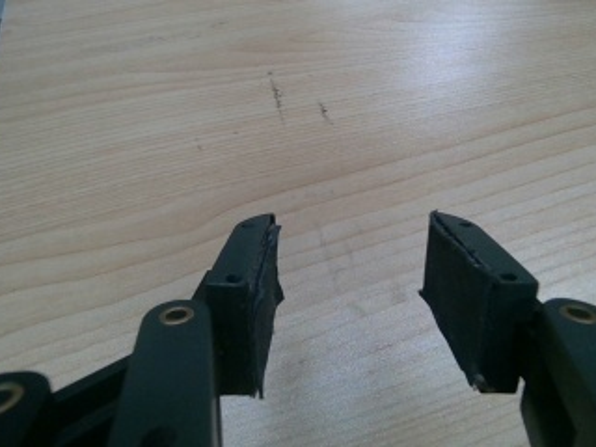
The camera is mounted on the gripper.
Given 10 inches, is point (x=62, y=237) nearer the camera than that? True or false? True
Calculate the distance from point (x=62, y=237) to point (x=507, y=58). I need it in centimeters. Around 24 centimeters.
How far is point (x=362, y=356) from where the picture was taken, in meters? Its depth is about 0.14 meters.
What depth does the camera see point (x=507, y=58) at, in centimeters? It's about 22 centimeters away.
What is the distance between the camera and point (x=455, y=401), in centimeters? 13 centimeters, roughly.
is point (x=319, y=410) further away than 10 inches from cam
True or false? False
